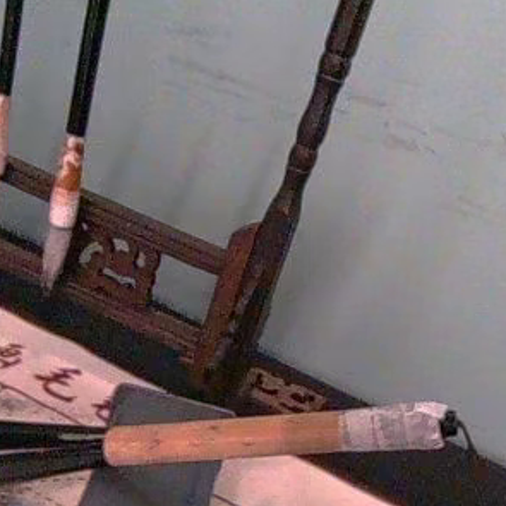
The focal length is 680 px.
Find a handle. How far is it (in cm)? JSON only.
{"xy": [398, 426], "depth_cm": 20.8}
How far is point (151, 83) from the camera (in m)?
0.42
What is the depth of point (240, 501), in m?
0.33
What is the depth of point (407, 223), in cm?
40.8
